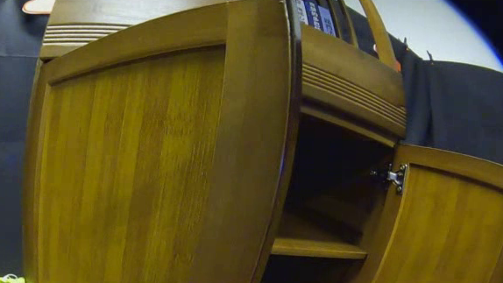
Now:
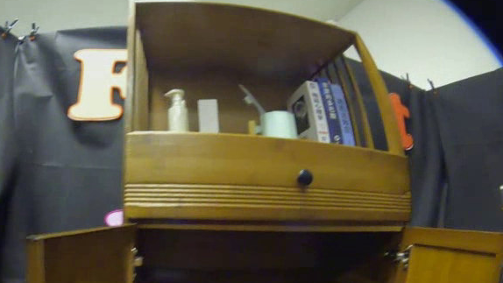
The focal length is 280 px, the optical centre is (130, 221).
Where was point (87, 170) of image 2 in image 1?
[30, 59]
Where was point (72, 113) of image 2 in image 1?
[26, 7]
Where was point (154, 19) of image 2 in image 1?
out of view
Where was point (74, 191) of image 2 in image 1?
[12, 83]
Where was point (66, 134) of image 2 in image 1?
[16, 28]
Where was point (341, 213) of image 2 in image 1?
[324, 96]
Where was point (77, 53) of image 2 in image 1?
out of view
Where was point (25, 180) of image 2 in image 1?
out of view
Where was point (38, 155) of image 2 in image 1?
out of view
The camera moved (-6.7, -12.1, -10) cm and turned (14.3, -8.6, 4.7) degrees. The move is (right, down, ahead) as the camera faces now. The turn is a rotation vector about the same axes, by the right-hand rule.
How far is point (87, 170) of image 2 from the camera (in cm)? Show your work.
Same point in image 1: (30, 59)
Lens distortion: too large to triangulate
Depth by eye ≈ 83.7 cm
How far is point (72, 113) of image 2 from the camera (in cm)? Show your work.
Same point in image 1: (26, 7)
Lens distortion: too large to triangulate
Depth by eye ≈ 84.4 cm
